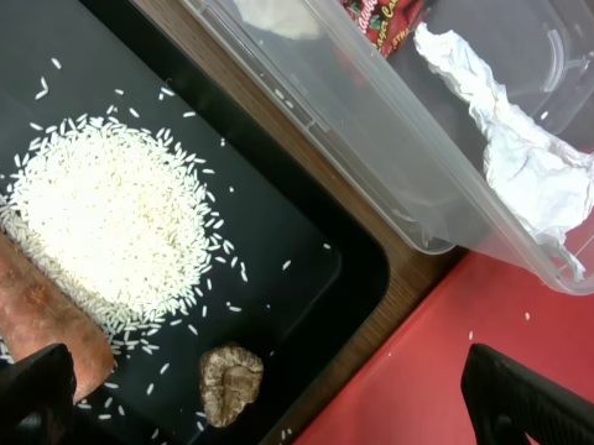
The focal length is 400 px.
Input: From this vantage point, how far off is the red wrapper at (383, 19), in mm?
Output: 216 millimetres
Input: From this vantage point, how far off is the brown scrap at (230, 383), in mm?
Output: 213 millimetres
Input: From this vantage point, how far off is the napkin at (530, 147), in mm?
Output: 207 millimetres
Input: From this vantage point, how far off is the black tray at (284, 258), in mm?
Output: 237 millimetres
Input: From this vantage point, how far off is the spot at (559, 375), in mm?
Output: 301 millimetres
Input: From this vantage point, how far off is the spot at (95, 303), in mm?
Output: 209 millimetres
